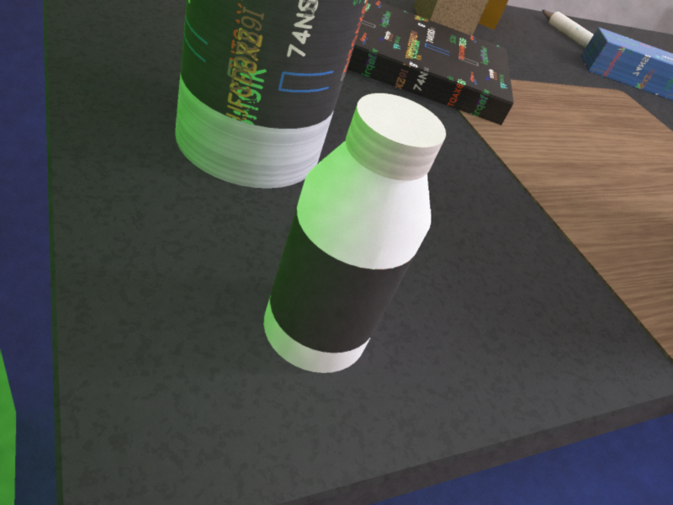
Give me the depth of the bottle at 353,235. Measure in centimeters.
around 17.8 centimetres

If I'm looking through this camera, how far away is the marker at 568,27? Measure in centimeters.
around 68.3 centimetres

what is distance between the book at 433,61 and the marker at 568,27
Measure in centimeters.
around 33.9 centimetres

Estimate, in the real 3D scene, the distance from the bottle at 353,235 to pixel 2,120. Measure in centimeters.
around 175.3 centimetres

What depth would a depth sensor at the camera report for the book at 433,61? Measure in centimeters.
around 44.9 centimetres

pixel 214,88 further than 40 centimetres from cam
Write 1 for yes and 0 for no.
0

Pixel 379,223 and pixel 515,361: which is further from the camera?
pixel 515,361

Give me the depth of pixel 46,459. Measure in centimeters.
around 98.0 centimetres

